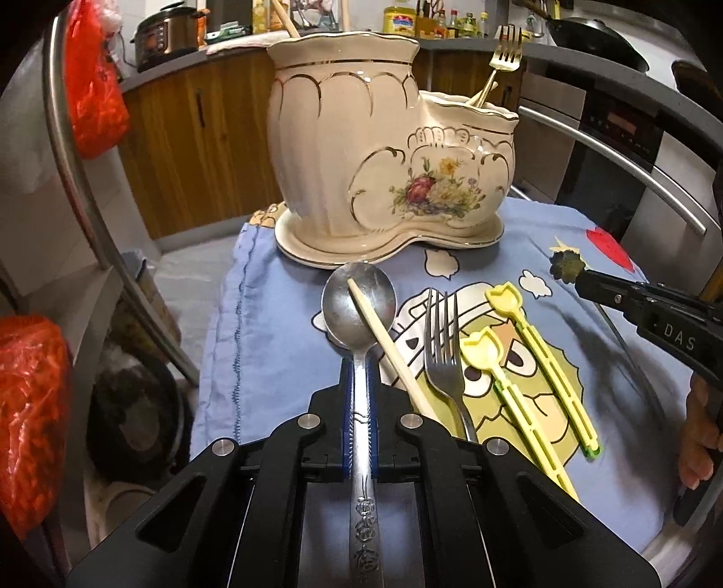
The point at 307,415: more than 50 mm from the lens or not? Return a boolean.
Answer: True
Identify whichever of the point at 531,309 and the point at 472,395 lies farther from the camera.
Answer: The point at 531,309.
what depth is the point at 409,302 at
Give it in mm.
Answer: 179 mm.
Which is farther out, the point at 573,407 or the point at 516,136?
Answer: The point at 516,136.
